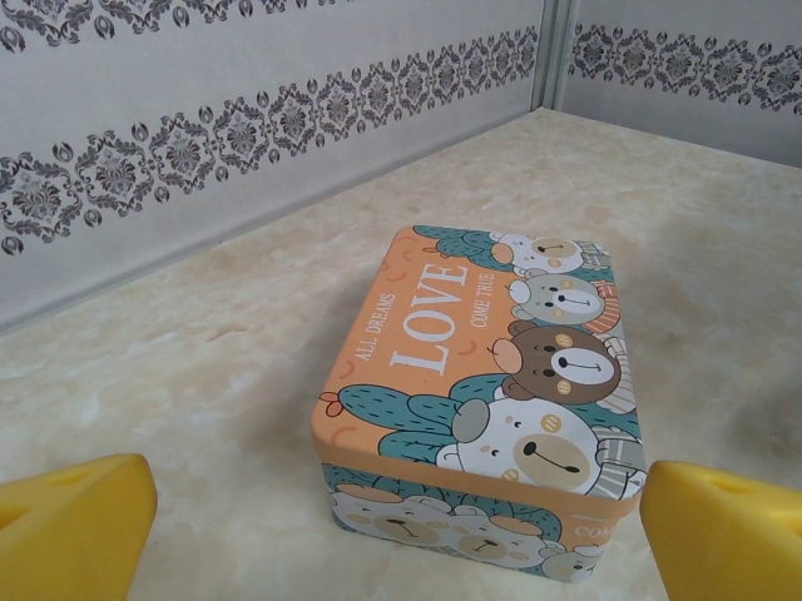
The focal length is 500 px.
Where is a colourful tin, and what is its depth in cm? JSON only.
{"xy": [483, 363], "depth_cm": 22.1}
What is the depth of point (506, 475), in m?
0.176
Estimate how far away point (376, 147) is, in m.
0.596
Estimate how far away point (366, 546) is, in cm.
23.0
